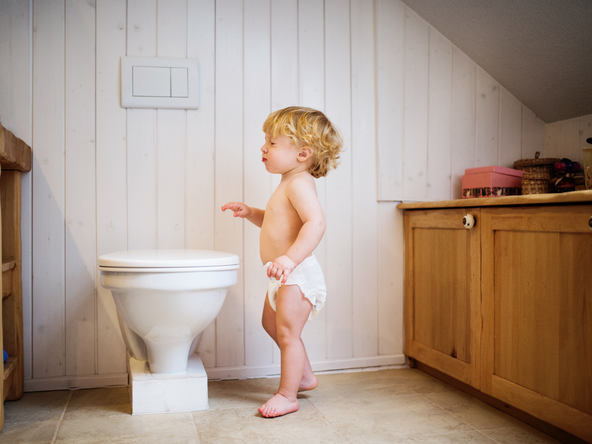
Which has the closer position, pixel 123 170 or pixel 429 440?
pixel 429 440

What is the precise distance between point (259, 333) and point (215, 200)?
518 mm

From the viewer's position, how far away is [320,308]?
57.3 inches

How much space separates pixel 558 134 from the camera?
1959 millimetres

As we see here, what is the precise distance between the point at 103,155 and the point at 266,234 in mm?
669

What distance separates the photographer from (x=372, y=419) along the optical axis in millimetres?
1357

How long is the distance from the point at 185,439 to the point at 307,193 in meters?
0.73

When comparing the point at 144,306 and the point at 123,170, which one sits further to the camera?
the point at 123,170

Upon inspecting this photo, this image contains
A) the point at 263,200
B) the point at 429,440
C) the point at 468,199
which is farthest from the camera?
the point at 263,200

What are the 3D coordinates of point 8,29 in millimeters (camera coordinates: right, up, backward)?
(-968, 646, -1598)

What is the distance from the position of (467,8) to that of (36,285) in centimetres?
180

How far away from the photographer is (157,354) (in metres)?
1.39

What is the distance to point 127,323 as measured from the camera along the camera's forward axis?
4.43 feet

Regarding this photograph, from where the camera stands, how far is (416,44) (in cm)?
190

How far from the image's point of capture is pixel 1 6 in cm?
159

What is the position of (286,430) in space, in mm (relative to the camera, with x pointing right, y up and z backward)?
(-27, -555, -1274)

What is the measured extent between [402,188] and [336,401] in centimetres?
85

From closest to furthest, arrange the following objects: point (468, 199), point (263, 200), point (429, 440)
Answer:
point (429, 440)
point (468, 199)
point (263, 200)

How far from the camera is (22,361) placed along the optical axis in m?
1.57

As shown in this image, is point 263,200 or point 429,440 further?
point 263,200

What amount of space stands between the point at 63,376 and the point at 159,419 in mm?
511

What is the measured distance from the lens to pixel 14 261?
1.51 meters

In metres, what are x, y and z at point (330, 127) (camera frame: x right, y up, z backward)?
(0.11, 0.29, -1.46)
